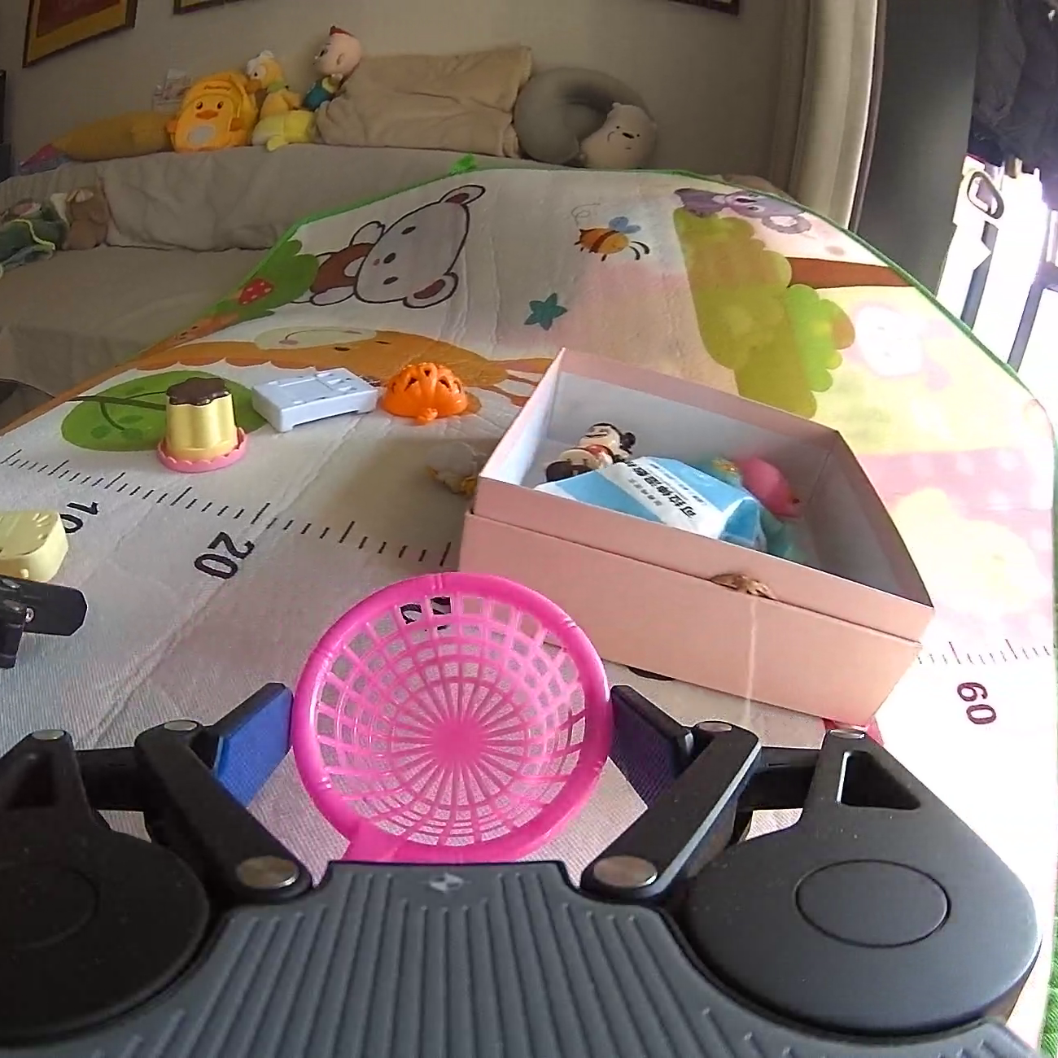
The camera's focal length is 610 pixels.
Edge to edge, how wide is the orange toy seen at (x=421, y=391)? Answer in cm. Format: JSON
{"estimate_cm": 5.7}

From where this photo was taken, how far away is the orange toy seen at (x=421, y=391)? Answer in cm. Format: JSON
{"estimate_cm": 41.1}

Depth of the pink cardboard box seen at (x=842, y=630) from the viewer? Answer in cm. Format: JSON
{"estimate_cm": 19.8}

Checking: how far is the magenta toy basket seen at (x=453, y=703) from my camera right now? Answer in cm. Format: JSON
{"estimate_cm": 13.4}

